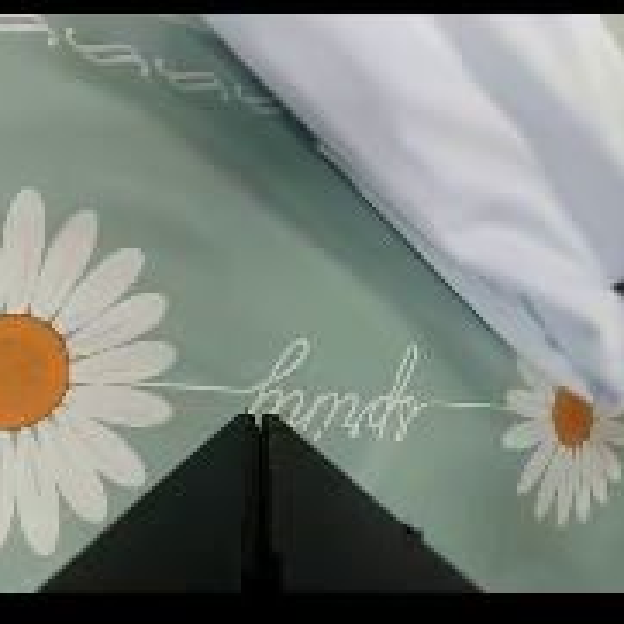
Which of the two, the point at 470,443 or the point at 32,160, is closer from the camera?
the point at 32,160

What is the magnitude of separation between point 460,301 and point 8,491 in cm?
22.7

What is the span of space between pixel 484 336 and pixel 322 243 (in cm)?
11.0

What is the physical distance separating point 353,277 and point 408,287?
34 millimetres

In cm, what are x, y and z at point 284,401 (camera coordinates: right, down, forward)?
(-1.1, 3.6, 33.6)

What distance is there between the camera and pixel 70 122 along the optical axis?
0.279 m

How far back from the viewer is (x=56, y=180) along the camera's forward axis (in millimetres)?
276

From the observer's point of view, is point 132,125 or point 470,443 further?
point 470,443

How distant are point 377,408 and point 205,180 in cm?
12.8

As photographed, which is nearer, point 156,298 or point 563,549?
point 156,298

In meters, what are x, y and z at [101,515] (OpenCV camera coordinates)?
(-0.073, 0.071, 0.285)

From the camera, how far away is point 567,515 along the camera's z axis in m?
0.457

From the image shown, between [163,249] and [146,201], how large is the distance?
1.9 cm

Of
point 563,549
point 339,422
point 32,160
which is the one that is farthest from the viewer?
point 563,549

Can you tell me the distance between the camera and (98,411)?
11.20 inches

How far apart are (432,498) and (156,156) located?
20.4 cm

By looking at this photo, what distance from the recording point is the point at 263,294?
329 millimetres

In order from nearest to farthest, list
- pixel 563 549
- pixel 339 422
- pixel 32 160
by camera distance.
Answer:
pixel 32 160 < pixel 339 422 < pixel 563 549

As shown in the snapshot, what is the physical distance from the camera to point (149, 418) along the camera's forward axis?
11.69 inches

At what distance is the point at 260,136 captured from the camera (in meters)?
0.329

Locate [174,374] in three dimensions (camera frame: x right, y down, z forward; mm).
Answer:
(-51, 23, 304)

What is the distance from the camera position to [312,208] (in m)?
0.345

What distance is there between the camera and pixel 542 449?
0.443 m
